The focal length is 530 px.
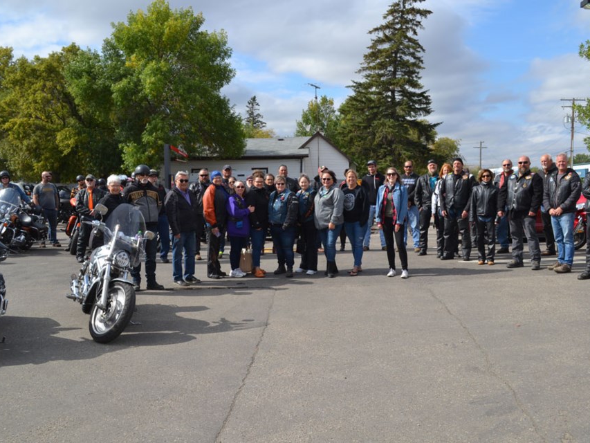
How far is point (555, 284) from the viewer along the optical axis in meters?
8.44

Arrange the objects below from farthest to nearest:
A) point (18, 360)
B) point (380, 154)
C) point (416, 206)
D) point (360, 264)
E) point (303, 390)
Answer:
point (380, 154) > point (416, 206) > point (360, 264) > point (18, 360) > point (303, 390)

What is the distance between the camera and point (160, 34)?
128ft

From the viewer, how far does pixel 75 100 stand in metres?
39.1

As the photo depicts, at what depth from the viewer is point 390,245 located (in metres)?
9.64

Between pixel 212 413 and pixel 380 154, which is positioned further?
pixel 380 154

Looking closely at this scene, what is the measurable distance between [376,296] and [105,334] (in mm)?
4041

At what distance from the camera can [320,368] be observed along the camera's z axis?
491 centimetres

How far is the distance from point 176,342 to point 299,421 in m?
2.45

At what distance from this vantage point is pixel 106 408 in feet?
13.4

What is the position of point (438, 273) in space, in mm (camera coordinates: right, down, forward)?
(2689, 976, 9914)

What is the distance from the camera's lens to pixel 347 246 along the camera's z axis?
15060 millimetres

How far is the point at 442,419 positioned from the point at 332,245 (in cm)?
611

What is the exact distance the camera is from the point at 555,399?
408 cm

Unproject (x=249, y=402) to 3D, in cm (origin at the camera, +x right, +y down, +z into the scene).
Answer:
(-36, 142, 416)

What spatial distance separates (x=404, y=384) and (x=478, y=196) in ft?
24.0

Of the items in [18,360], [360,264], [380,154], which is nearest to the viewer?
[18,360]

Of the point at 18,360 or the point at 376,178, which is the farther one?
the point at 376,178

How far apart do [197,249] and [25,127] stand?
3428 centimetres

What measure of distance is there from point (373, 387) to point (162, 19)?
40.1 m

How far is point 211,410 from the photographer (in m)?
4.00

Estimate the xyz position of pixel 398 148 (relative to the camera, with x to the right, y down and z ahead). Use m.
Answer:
(9.28, -6.57, 47.74)

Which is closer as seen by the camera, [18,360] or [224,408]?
[224,408]
